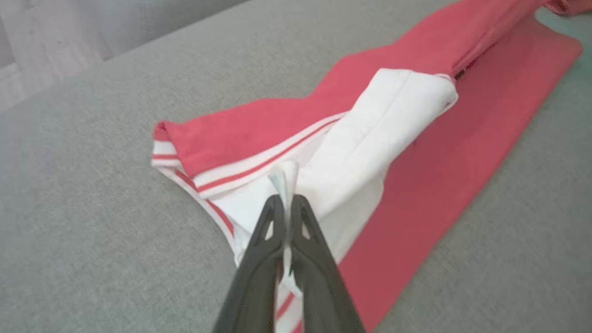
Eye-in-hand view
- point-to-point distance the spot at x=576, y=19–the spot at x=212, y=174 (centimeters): 50
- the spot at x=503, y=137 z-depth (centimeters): 23
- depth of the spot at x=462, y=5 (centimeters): 29
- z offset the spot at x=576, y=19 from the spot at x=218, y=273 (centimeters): 19
